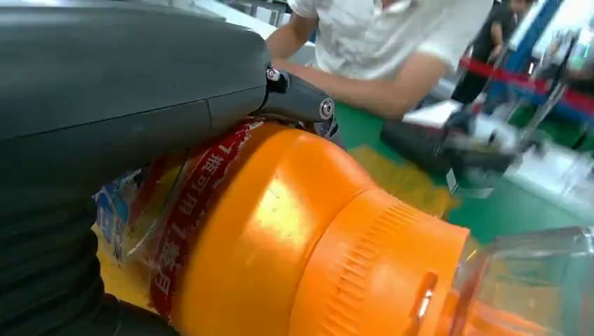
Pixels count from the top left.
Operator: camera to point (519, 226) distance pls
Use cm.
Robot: 38.2
